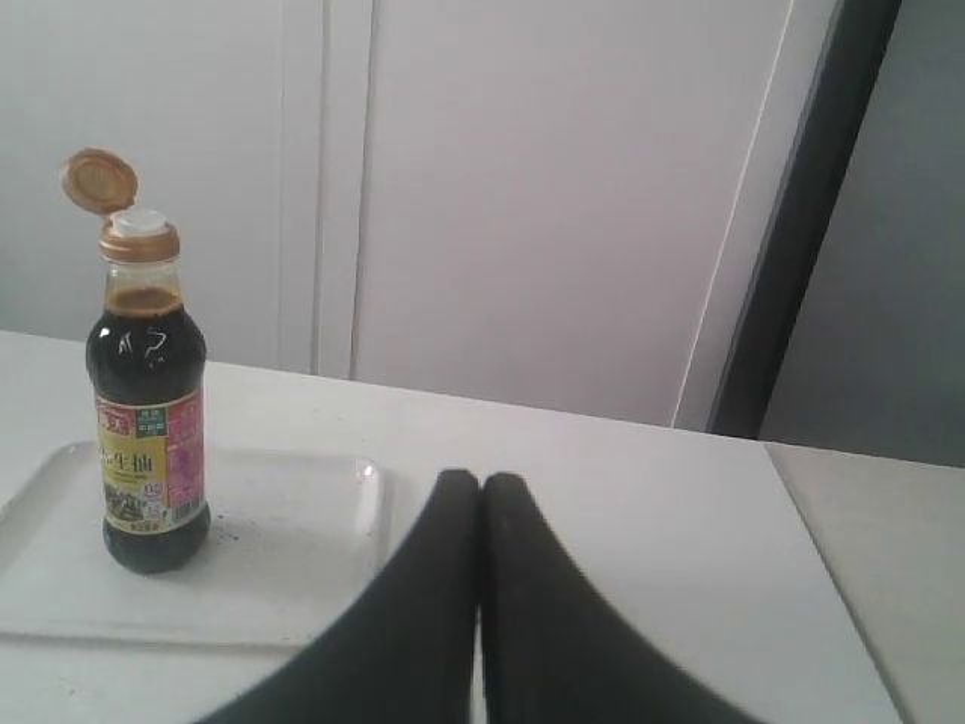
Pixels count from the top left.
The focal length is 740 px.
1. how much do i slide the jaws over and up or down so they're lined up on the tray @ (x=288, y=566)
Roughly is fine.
128 mm left; 260 mm down
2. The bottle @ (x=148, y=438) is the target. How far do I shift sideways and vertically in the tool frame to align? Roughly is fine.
195 mm left; 145 mm down
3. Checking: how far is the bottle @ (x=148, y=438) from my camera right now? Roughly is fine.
~448 mm
